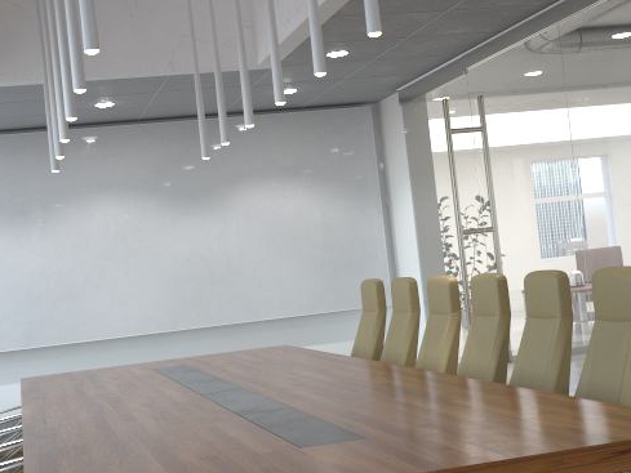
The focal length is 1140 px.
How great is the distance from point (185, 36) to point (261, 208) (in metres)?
3.55

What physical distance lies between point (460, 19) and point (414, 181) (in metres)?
3.69

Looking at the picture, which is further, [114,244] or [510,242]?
[114,244]

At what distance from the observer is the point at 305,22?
29.8 feet

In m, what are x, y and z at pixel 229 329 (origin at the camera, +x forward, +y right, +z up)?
(13.79, -1.04, -1.12)

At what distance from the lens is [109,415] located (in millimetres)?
6065

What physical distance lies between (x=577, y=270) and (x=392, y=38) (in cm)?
261

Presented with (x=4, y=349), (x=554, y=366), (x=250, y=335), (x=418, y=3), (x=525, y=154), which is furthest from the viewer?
(x=250, y=335)

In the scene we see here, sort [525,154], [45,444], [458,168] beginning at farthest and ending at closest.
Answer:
[458,168]
[525,154]
[45,444]

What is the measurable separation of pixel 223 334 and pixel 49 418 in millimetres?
7533

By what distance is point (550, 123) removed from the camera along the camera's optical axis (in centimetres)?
988

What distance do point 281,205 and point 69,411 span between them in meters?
7.54

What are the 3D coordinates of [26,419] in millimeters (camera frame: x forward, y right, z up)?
(6310, -1606, -1018)

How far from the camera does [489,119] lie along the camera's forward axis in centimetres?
1108

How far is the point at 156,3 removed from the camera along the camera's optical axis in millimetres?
10544

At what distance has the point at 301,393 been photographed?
6.12 meters

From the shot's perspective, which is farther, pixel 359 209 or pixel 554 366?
pixel 359 209

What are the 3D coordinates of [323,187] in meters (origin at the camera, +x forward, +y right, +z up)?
(13.97, 0.09, 0.60)

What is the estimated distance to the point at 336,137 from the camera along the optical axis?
14.0 m

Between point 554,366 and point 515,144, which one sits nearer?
point 554,366

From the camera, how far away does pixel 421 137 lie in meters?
12.9

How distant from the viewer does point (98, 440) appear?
5132 mm

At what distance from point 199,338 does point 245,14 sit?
4.49 meters
